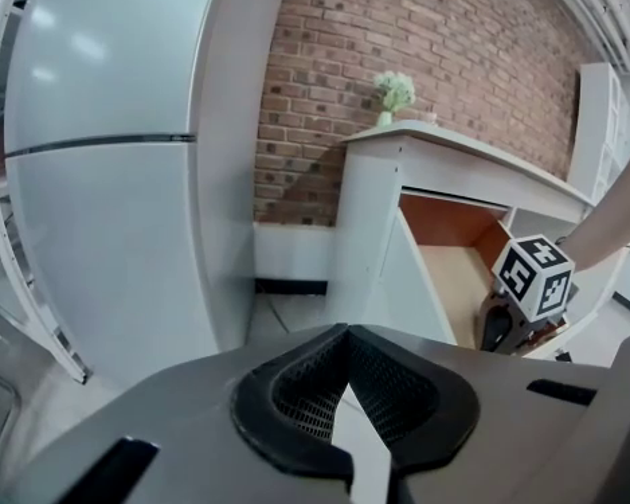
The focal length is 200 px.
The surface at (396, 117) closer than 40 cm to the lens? No.
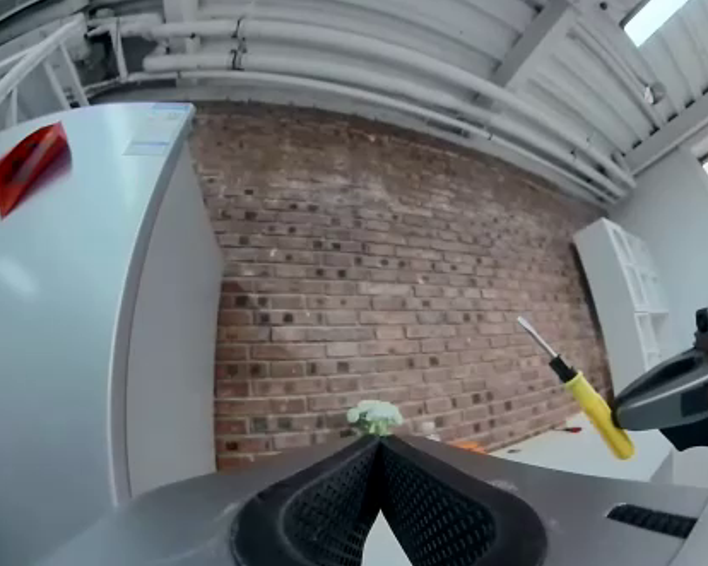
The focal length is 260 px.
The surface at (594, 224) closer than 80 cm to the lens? No.
